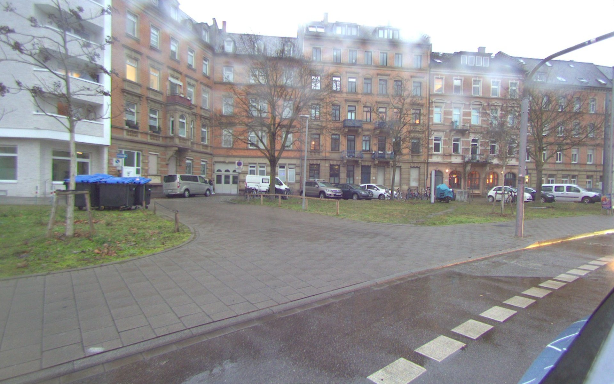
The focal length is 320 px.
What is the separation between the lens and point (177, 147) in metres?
30.0

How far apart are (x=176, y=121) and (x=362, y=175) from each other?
71.9 feet

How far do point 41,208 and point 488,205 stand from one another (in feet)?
83.8

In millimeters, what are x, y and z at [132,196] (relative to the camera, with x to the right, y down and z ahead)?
(-7801, 382, 14536)

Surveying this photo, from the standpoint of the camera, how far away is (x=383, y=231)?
9.46 m

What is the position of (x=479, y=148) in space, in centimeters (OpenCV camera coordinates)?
(2259, -497, 4071)

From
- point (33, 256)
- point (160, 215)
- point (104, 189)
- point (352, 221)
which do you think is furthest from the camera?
point (104, 189)

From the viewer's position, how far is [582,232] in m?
11.2

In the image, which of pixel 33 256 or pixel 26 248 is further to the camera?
pixel 26 248

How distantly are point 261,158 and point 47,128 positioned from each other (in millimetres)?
20447

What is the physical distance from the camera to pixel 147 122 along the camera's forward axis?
92.1ft

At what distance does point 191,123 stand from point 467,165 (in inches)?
1307

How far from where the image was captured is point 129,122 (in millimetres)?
30451

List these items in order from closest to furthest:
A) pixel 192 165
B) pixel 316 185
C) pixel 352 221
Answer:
pixel 352 221 → pixel 316 185 → pixel 192 165

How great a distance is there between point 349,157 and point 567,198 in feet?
69.3

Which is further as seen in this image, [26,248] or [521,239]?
[521,239]

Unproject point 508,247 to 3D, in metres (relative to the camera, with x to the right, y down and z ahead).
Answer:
(5.44, 1.50, 8.38)

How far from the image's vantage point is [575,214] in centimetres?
1710

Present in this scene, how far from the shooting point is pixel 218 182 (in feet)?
122

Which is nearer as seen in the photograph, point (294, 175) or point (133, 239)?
point (133, 239)

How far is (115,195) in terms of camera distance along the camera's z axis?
13751 mm

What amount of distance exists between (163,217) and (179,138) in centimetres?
1999

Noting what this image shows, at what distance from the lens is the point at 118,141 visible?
2542 centimetres
